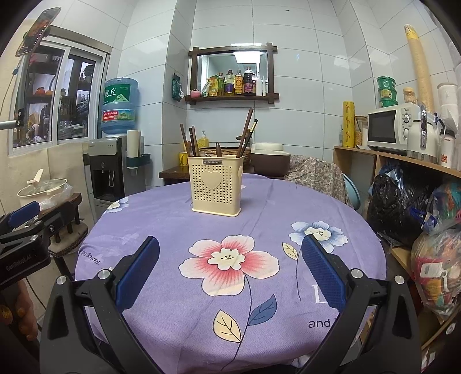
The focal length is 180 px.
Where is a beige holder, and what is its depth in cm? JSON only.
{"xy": [215, 177], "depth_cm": 44.5}
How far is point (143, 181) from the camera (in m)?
1.18
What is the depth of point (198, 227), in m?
0.40
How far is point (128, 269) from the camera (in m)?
0.07
